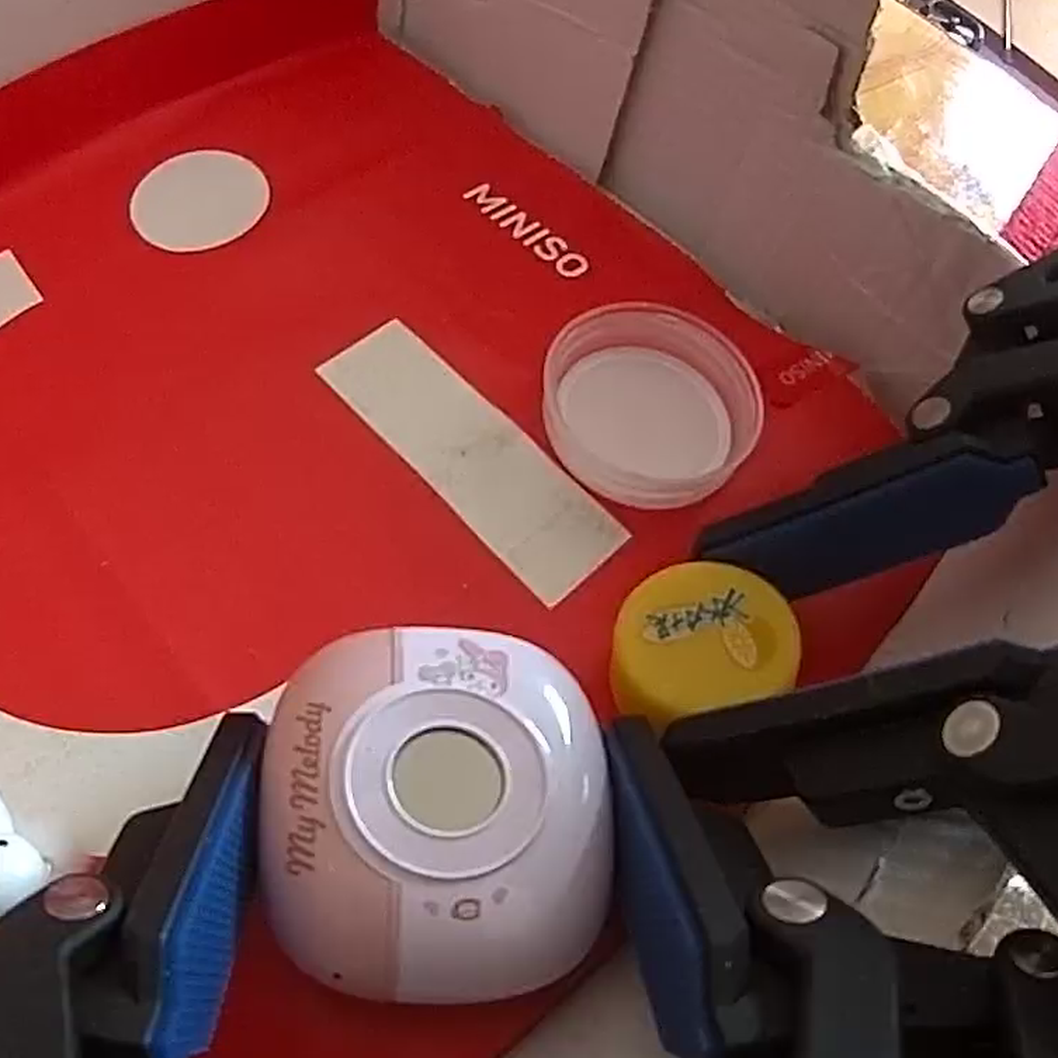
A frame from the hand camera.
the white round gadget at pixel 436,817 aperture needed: 4.2 centimetres
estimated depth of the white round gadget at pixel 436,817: 9.6 centimetres
